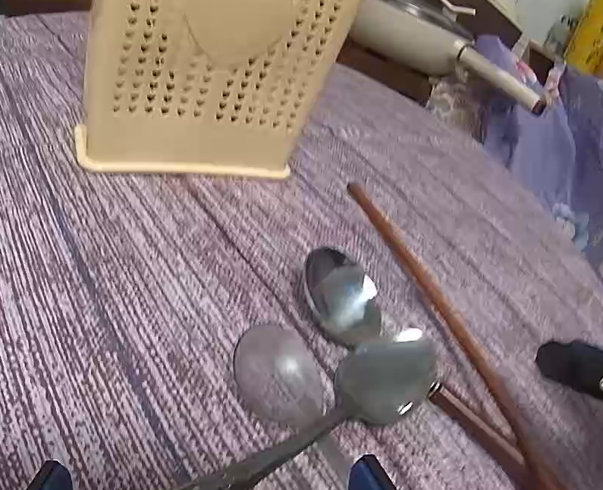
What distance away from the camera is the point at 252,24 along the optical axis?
0.218m

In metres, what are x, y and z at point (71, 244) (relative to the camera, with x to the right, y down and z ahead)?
(-0.100, -0.003, 0.189)

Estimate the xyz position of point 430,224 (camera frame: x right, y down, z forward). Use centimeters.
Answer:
(9.4, -1.7, 33.3)

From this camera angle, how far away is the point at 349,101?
19.87 inches

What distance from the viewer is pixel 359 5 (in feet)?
0.771

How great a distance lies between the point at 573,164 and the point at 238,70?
1.026 m

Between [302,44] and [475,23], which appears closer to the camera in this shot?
[302,44]

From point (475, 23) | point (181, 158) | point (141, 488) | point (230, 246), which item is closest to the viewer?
point (141, 488)

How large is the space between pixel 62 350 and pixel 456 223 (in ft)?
0.985

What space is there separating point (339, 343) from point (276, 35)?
158 mm

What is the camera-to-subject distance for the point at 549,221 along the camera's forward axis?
486 millimetres

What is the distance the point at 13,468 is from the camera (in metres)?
0.107

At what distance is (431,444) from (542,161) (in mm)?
908

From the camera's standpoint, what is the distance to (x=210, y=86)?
23.5cm

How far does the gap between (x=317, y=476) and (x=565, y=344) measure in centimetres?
12.7

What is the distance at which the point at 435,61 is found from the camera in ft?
2.670

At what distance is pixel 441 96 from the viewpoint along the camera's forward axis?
0.862m

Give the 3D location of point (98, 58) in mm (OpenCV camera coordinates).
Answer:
(-93, -96, 201)

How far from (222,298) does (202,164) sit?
0.104 m

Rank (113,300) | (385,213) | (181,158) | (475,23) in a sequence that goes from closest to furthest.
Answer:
(113,300) < (181,158) < (385,213) < (475,23)

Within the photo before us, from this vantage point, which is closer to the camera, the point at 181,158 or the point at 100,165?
the point at 100,165

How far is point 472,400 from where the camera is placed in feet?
0.680

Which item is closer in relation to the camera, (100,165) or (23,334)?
(23,334)
